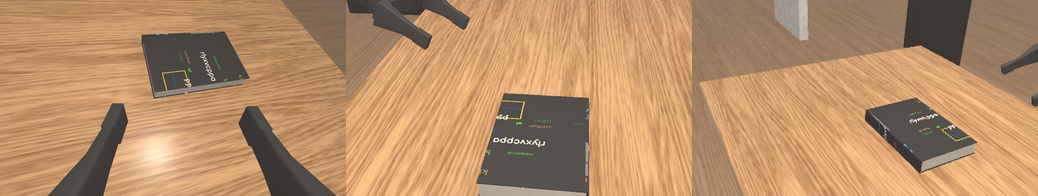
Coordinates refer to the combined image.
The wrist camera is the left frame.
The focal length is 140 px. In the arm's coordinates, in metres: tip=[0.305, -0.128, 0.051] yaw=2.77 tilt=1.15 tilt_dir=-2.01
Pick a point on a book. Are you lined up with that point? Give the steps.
Book: pixel (191, 63)
Spot straight below the gripper: (165, 139)
Offset right in the picture ≈ 0.038 m
Offset up in the picture ≈ 0.128 m
Picture right, in the arm's axes = (cos(yaw), sin(yaw)) = (cos(2.77), sin(2.77)) = (-0.932, 0.363)
Picture up, in the arm's axes = (-sin(yaw), cos(yaw)) = (-0.363, -0.932)
Move = offset right × picture right + offset up × picture up = 0.038 × (-0.932, 0.363) + 0.128 × (-0.363, -0.932) = (-0.082, -0.106) m
Goal = tip + move = (0.305, -0.128) + (-0.082, -0.106) = (0.223, -0.234) m
Distance to move = √((-0.082)² + (-0.106)²) = 0.134 m
Lined up (within 0.02 m)? 0.134 ≥ 0.02, so no
